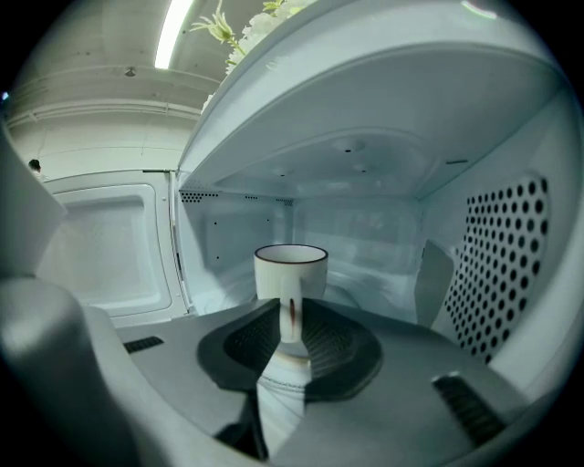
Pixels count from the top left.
* **estimated depth of the spot at x=354, y=285:** 0.253m.
* **pixel of the cup:** x=290, y=271
* **the spot at x=345, y=328 → the spot at x=370, y=317 length:** 0.018m.
